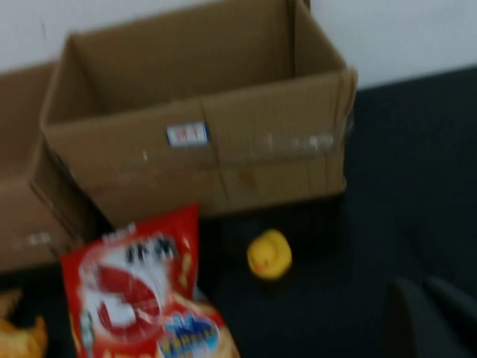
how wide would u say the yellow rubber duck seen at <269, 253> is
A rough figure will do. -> Just about 5cm.
